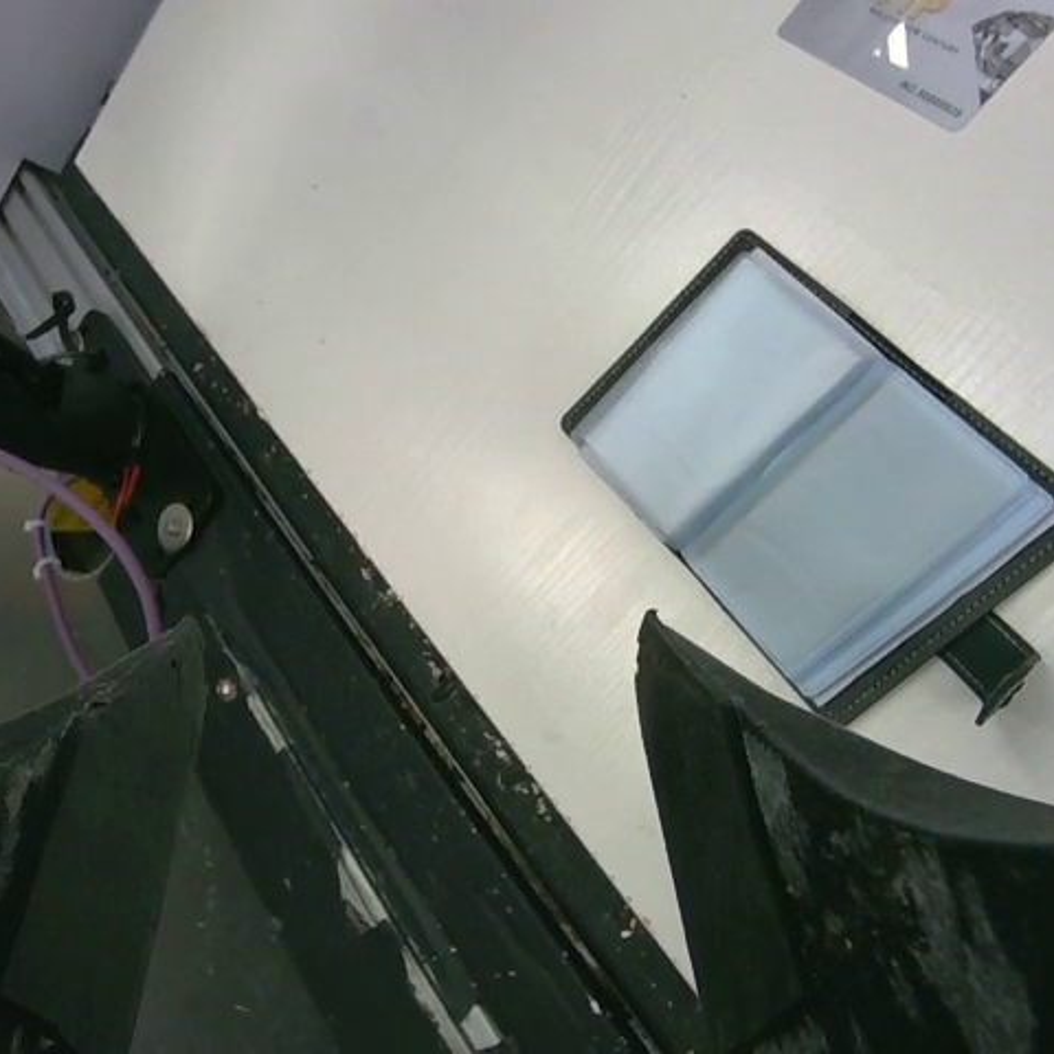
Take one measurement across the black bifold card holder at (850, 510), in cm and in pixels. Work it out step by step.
Actual size ≈ 10.3 cm
Edge pixels: (737, 620), (932, 377)
Size in the image = √((932 - 737)² + (620 - 377)²) = 312 px
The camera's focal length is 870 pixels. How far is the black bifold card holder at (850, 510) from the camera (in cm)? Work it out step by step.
Distance = focal length × actual size / size in the image = 870 × 10.3 / 312 = 28.7 cm
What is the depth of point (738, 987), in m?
0.095
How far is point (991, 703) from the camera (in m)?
0.232
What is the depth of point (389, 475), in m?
0.412
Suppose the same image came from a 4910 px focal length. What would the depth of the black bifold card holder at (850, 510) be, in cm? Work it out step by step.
Distance = focal length × actual size / size in the image = 4910 × 10.3 / 312 = 162.1 cm
